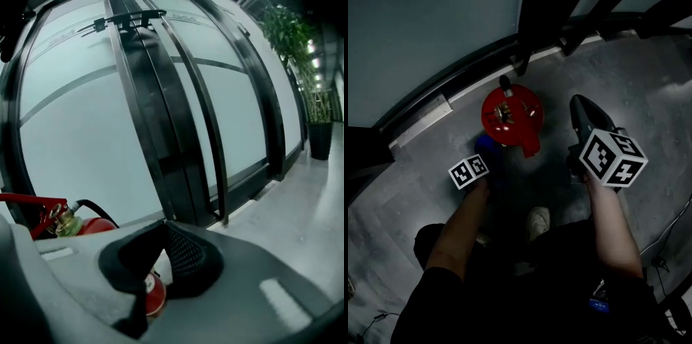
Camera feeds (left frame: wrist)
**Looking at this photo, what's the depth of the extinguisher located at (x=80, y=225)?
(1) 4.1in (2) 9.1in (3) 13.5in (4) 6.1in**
1

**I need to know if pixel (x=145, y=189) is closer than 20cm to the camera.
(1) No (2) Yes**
1

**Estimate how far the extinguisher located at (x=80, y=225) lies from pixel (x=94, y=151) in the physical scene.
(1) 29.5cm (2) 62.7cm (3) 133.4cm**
1

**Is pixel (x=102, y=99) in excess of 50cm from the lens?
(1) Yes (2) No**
2

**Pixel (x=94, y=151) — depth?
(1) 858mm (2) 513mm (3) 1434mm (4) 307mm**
4

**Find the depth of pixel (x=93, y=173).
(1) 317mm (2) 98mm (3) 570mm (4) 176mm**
1

